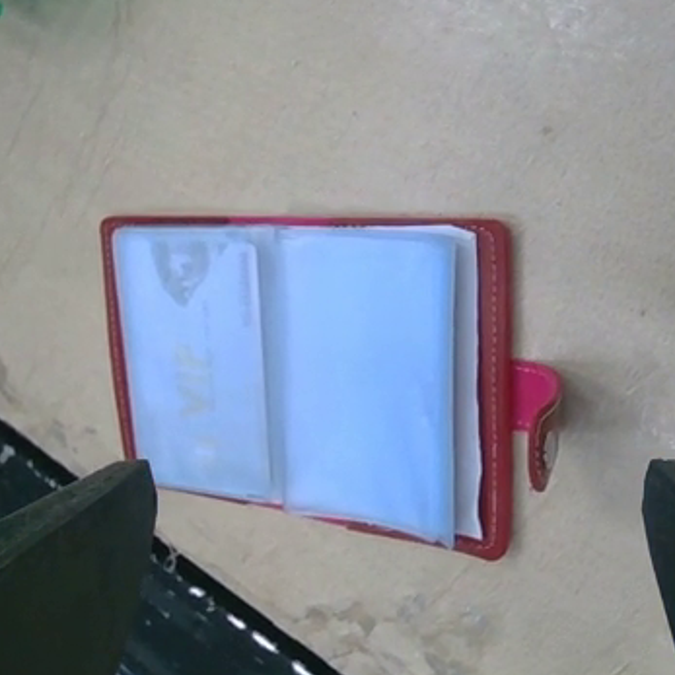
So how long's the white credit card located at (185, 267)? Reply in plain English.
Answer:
around 94 millimeters
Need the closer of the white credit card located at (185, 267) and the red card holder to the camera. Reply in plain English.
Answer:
That would be the red card holder.
